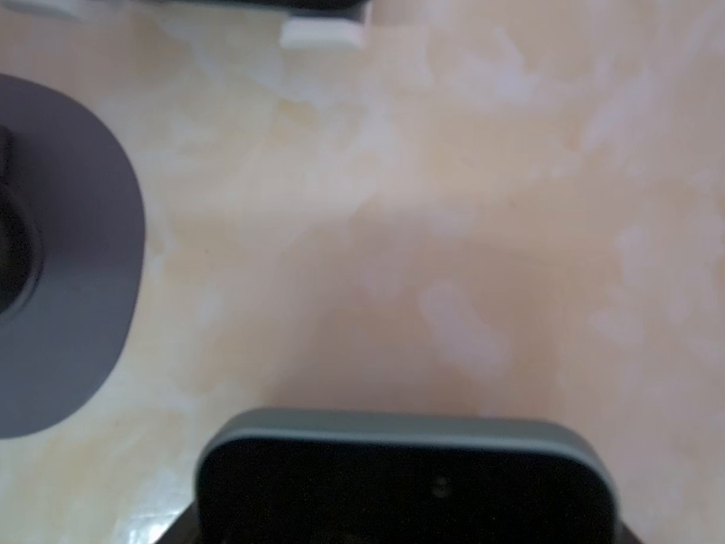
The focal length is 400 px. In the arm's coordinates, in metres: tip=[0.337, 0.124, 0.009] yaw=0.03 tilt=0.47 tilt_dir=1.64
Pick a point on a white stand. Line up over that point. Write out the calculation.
White stand: pixel (309, 25)
Where the gripper would land: (387, 482)
Offset right in the picture: about -0.013 m
Offset up in the picture: about 0.091 m
Picture right, in the arm's axes = (cos(yaw), sin(yaw)) = (cos(0.03), sin(0.03)) = (1.000, 0.030)
Picture up, in the arm's axes = (-sin(yaw), cos(yaw)) = (-0.030, 1.000)
Move = offset right * picture right + offset up * picture up = -0.013 * (1.000, 0.030) + 0.091 * (-0.030, 1.000) = (-0.016, 0.091) m
Target = tip + move = (0.337, 0.124) + (-0.016, 0.091) = (0.321, 0.215) m
Length of the move = sqrt((-0.016)^2 + 0.091^2) = 0.092 m
Lined up before the move (within 0.02 m)? 0.092 >= 0.02, so no
